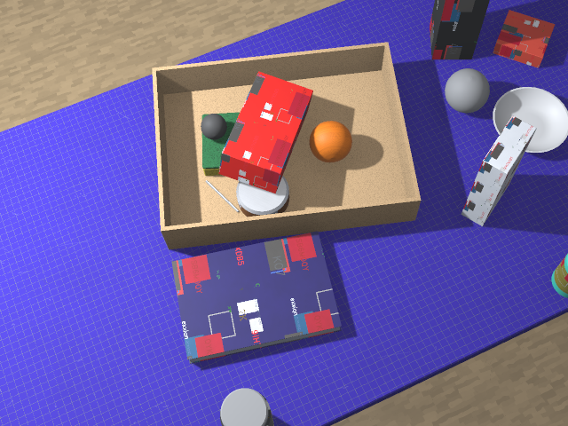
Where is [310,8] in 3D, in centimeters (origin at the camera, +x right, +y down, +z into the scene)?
(8.4, -65.6, 255.2)

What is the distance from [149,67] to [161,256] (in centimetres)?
132.8

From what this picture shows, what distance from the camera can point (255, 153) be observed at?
122.8cm

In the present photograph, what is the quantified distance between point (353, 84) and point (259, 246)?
352 millimetres

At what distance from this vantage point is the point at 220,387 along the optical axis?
118.3 cm

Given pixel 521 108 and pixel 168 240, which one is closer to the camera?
pixel 168 240

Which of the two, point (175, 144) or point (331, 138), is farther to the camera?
point (175, 144)

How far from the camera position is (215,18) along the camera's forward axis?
2.55m

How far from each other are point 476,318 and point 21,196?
29.98 inches

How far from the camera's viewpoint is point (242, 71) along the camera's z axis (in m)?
1.36

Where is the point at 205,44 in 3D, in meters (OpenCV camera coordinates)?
(-0.247, -0.528, 2.505)

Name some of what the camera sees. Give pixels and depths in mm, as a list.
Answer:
- bowl (535, 114): 1357 mm
- book (255, 296): 1215 mm
- box (524, 38): 1391 mm

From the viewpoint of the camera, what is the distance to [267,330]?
1.19 m

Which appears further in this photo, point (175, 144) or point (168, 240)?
point (175, 144)

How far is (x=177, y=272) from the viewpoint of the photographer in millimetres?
1236

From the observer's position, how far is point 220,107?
1.38m

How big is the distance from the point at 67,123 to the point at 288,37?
42.1 cm

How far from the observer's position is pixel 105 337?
1221mm
